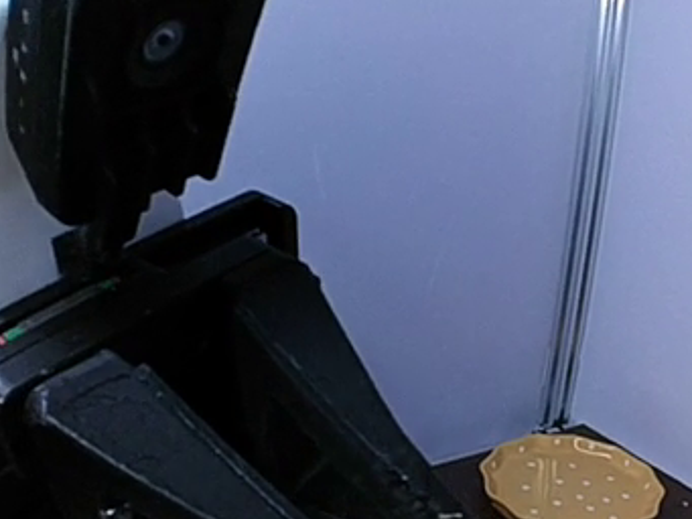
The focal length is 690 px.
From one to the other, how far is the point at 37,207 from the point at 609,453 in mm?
731

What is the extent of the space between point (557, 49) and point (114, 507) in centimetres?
75.5

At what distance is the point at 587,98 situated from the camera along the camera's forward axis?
0.791m

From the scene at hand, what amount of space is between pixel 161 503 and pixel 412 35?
631 mm

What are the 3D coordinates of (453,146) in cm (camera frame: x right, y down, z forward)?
(11.4, -12.1, 72.8)

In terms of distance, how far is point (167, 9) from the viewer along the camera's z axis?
0.088m

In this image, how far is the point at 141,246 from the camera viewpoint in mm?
148

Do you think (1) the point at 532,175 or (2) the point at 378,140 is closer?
(2) the point at 378,140

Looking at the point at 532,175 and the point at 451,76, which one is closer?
the point at 451,76

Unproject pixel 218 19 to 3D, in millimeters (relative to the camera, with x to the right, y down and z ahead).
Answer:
(-20, -35, 97)

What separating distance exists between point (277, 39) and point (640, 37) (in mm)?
437

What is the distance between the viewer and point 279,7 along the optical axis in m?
0.603

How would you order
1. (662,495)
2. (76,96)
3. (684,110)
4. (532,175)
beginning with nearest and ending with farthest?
1. (76,96)
2. (662,495)
3. (684,110)
4. (532,175)

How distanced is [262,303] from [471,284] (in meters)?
0.675

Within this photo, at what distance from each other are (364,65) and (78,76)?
0.597m

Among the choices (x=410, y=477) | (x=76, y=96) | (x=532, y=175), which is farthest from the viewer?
(x=532, y=175)

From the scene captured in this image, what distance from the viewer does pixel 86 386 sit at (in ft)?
0.368

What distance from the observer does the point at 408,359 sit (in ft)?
2.543

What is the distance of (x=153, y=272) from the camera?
0.139 meters

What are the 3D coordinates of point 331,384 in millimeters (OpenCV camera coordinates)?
(-3, 23, 125)

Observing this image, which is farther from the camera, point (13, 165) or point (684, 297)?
point (684, 297)

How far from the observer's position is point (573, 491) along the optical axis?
0.666m

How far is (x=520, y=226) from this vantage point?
31.41 inches
